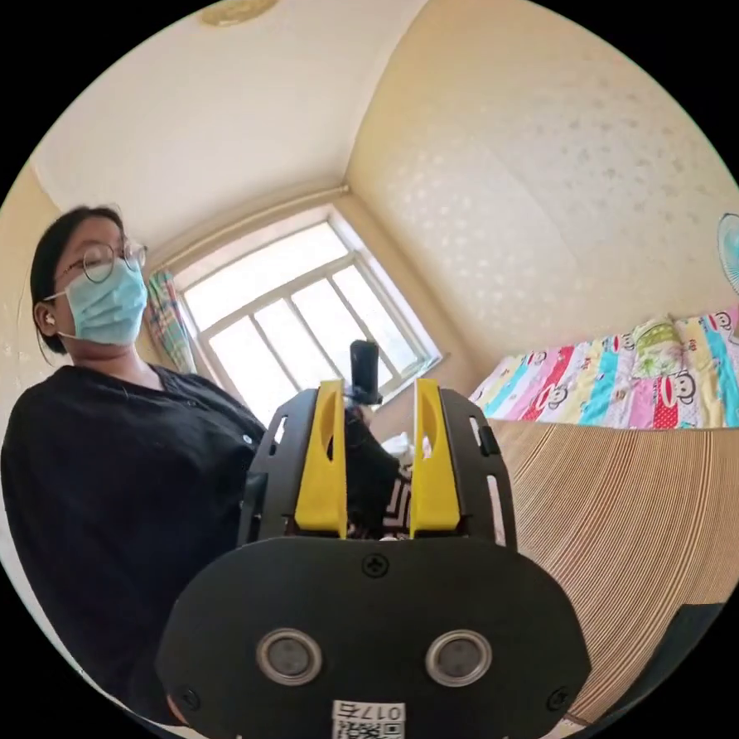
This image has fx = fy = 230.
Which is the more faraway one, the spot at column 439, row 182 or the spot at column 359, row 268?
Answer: the spot at column 359, row 268
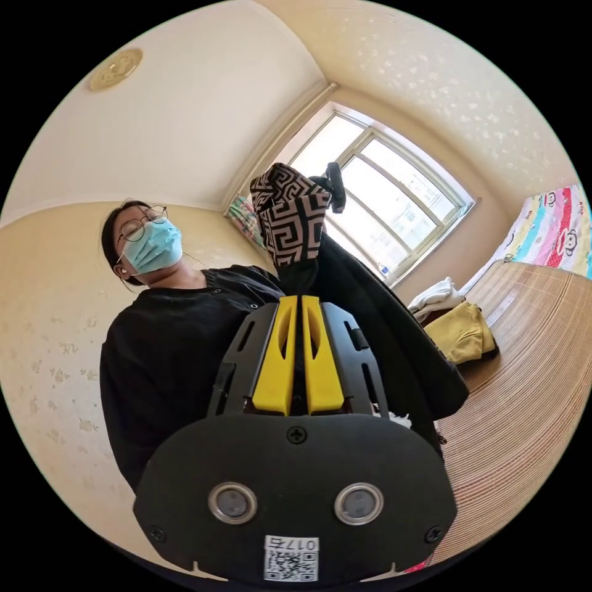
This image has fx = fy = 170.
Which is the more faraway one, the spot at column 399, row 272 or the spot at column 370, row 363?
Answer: the spot at column 399, row 272
